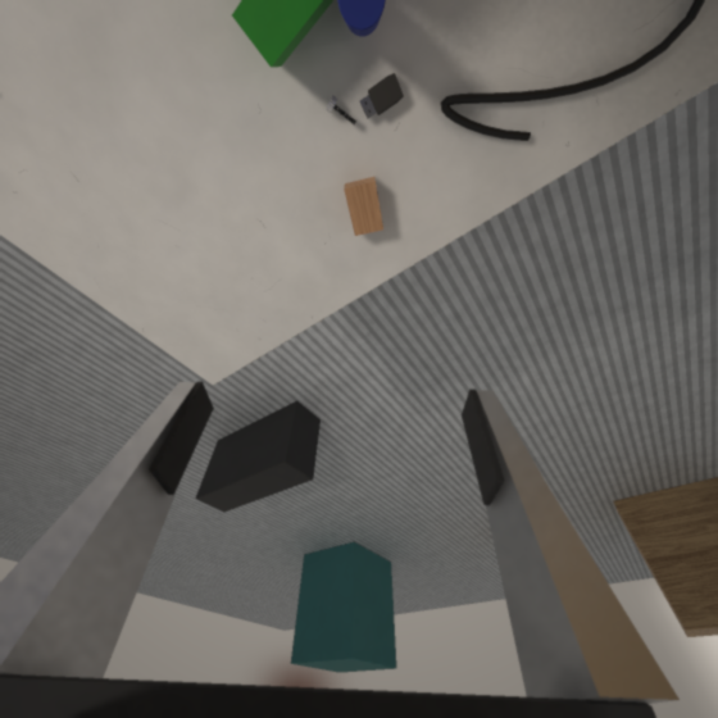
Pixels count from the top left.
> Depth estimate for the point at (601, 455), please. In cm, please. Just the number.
176.9
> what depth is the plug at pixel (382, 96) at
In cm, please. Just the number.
27.2
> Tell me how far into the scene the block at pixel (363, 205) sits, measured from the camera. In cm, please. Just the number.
32.0
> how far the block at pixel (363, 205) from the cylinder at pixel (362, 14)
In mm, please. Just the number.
136
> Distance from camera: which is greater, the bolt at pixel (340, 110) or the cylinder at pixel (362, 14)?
bolt
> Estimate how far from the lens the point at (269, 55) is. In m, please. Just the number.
0.234
